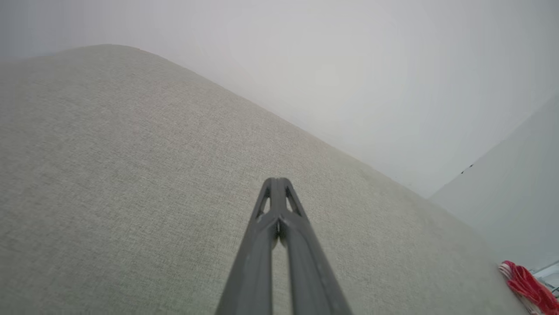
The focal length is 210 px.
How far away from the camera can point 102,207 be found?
0.171 metres

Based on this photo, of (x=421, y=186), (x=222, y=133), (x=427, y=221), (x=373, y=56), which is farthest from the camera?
(x=421, y=186)

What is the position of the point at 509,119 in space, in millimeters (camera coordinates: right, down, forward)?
(699, -90, 625)

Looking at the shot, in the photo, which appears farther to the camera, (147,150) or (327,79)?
(327,79)

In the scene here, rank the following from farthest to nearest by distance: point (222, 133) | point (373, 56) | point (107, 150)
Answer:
point (373, 56) → point (222, 133) → point (107, 150)

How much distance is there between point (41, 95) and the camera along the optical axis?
0.229 m

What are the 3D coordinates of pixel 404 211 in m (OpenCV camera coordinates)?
(0.235, 0.114, 0.400)

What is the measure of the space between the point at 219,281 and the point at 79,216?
11.8cm

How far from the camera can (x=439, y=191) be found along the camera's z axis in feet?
2.595

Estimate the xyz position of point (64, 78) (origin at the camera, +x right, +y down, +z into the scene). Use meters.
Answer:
(-0.274, -0.090, 0.267)

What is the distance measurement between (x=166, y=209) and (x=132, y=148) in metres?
0.082

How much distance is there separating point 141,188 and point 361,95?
579 mm

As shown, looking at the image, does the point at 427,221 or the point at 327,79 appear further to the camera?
the point at 327,79

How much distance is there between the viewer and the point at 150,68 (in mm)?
385

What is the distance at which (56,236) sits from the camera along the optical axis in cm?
14.4

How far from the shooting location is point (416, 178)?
76.3 cm

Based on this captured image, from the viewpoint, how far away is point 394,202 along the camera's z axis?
1.342ft

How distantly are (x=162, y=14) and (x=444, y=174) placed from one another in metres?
0.990

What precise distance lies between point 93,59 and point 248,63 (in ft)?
1.103

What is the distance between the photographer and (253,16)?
52.1 cm

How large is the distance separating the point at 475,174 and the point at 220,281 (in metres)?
0.928

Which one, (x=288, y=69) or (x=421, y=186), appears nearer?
(x=288, y=69)

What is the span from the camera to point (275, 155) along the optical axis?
1.088ft
